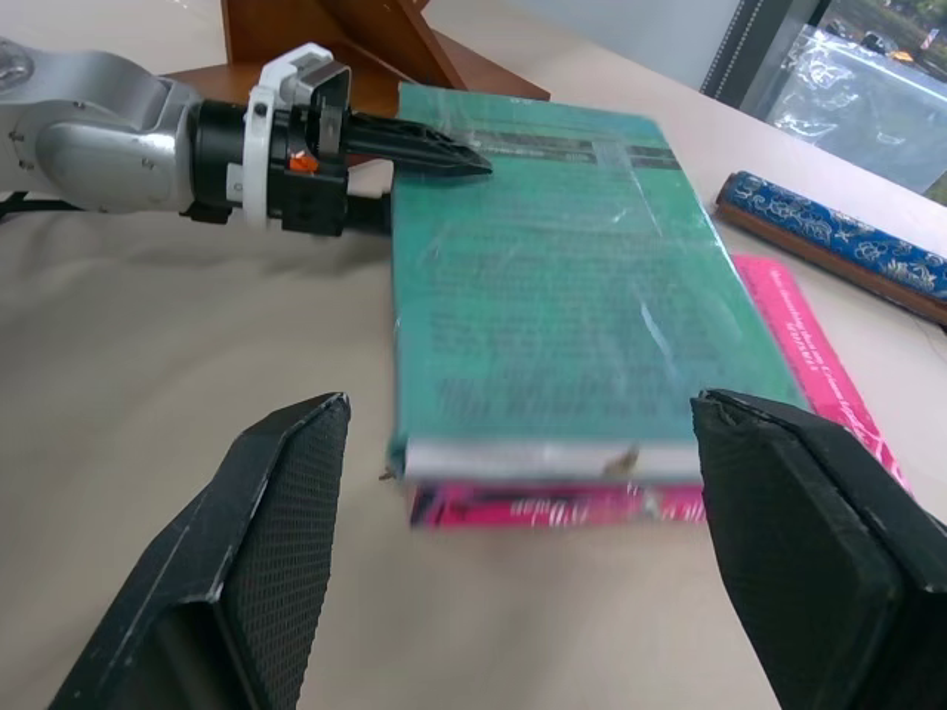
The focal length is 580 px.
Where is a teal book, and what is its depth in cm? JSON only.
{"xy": [573, 302], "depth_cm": 22.9}
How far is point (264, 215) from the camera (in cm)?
25.8
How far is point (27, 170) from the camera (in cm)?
23.3
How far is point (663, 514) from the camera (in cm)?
22.6
